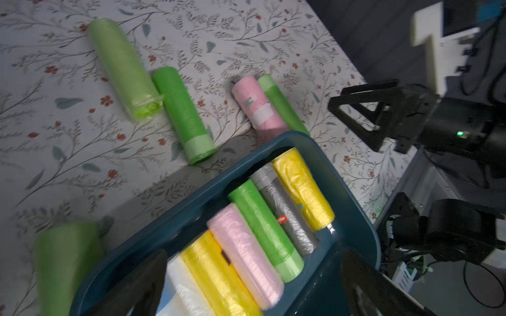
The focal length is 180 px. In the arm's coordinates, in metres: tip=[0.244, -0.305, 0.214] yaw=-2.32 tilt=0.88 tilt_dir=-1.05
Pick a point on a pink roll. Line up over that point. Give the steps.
Pink roll: pixel (227, 225)
Where the gripper would land: (212, 240)
Offset right in the image ≈ 0.016 m
Offset up in the image ≈ 0.018 m
Image right, in the arm's axes = (cos(yaw), sin(yaw)) = (cos(-2.32), sin(-2.32)) = (-0.681, -0.732)
Image up, in the arm's axes = (-sin(yaw), cos(yaw)) = (0.732, -0.681)
Move = offset right · image right + offset up · image up = 0.016 · (-0.681, -0.732) + 0.018 · (0.732, -0.681) = (0.002, -0.024) m
New position = tip + move = (0.244, -0.305) + (0.002, -0.024) = (0.246, -0.329) m
Length of the move = √(0.002² + (-0.024)²) = 0.024 m
Already lined up (within 0.02 m)? 0.024 ≥ 0.02, so no
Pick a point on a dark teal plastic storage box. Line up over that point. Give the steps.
Dark teal plastic storage box: pixel (313, 294)
Where the gripper would land: (212, 240)
Offset right in the image ≈ 0.170 m
Offset up in the image ≈ -0.079 m
Image right, in the arm's axes = (cos(yaw), sin(yaw)) = (cos(-2.32), sin(-2.32)) = (-0.681, -0.732)
Image up, in the arm's axes = (-sin(yaw), cos(yaw)) = (0.732, -0.681)
Move = offset right · image right + offset up · image up = 0.170 · (-0.681, -0.732) + (-0.079) · (0.732, -0.681) = (-0.174, -0.071) m
New position = tip + move = (0.244, -0.305) + (-0.174, -0.071) = (0.070, -0.376) m
Length of the move = √((-0.174)² + (-0.071)²) = 0.188 m
Already lined up (within 0.02 m)? 0.188 ≥ 0.02, so no
